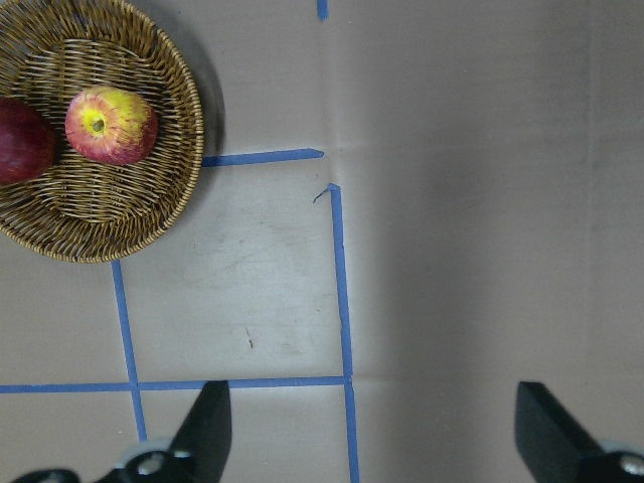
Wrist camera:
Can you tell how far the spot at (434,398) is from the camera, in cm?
I'd estimate 49.8 cm.

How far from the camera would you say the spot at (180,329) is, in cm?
Roughly 50.3 cm from the viewpoint.

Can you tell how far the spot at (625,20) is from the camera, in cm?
Its depth is about 41.0 cm.

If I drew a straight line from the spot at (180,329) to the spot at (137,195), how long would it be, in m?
That's roughly 0.148 m.

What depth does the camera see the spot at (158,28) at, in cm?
About 41.0 cm from the camera.

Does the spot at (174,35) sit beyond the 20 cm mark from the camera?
Yes

